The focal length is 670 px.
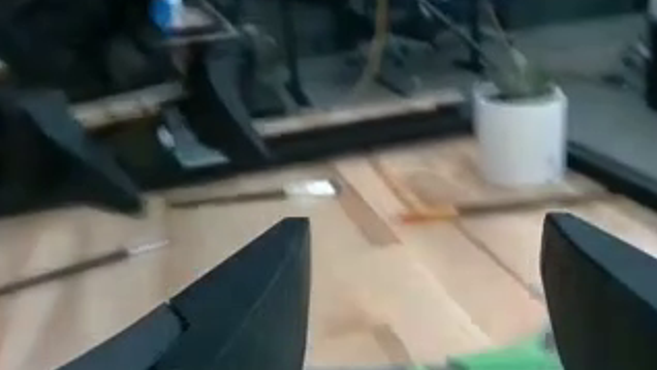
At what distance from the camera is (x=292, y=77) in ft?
16.338

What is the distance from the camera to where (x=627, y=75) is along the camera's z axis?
4209mm

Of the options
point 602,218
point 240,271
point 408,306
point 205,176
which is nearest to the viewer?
point 240,271

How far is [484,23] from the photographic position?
5.045 m

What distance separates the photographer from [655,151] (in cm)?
296.5

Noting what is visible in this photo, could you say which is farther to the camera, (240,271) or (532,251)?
(532,251)

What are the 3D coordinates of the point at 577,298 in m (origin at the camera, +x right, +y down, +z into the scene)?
(0.034, 0.016, 0.091)

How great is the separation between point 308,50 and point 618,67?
2235 mm

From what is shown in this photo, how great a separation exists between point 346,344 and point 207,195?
0.278 meters

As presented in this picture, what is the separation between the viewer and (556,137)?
0.550 m

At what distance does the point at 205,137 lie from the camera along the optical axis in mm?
417

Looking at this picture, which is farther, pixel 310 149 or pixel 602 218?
pixel 310 149

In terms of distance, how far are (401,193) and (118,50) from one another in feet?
0.894

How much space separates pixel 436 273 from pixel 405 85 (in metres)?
4.293

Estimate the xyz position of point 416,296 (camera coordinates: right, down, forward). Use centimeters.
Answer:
(5.5, 6.8, 41.8)

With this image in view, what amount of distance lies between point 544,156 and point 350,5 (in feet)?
15.181

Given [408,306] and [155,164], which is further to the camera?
[155,164]

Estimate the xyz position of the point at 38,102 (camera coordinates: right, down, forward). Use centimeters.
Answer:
(-14.0, -4.1, 33.4)

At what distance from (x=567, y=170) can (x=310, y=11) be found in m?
4.561

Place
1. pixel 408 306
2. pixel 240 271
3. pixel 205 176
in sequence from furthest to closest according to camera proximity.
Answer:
pixel 205 176 > pixel 408 306 > pixel 240 271

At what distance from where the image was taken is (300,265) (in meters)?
0.094

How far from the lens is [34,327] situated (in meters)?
0.436

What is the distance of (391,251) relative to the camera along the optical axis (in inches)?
18.82
